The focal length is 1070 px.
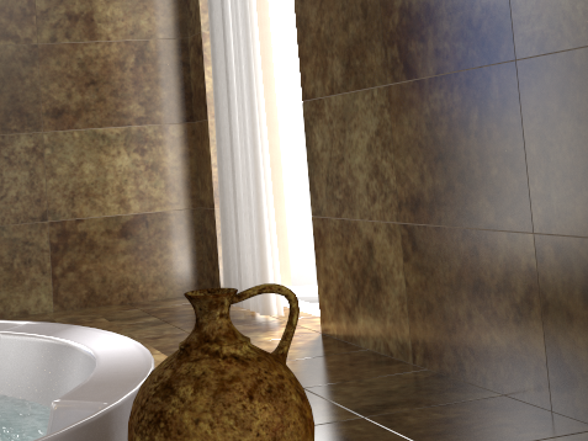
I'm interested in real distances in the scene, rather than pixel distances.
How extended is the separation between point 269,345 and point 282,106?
4.33 ft

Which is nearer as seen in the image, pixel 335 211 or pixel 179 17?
pixel 335 211

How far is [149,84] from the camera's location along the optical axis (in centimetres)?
436

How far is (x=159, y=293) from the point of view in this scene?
174 inches

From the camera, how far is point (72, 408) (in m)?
1.66

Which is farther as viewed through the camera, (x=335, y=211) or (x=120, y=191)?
(x=120, y=191)

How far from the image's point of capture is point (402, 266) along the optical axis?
2.81m

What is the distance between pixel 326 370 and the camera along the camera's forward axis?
111 inches

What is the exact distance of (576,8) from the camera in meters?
2.03

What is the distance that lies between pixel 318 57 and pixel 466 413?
126cm

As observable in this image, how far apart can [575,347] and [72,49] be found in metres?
2.68

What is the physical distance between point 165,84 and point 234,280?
960 mm

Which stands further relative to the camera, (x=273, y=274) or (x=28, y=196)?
(x=28, y=196)

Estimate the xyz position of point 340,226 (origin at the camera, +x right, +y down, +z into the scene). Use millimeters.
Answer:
(134, 11, 3147)

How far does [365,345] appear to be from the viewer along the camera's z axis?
3.08 meters

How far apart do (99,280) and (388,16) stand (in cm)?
204

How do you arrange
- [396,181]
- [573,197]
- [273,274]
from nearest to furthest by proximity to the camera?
[573,197]
[396,181]
[273,274]

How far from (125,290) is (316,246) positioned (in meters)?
1.28

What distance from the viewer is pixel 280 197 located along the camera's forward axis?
169 inches

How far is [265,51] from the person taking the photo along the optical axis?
14.0 ft

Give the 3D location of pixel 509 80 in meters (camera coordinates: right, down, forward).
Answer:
(0.45, -0.30, 2.26)

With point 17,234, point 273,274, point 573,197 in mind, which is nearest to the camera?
point 573,197

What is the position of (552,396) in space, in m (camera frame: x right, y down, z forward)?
(0.51, 0.34, 2.27)
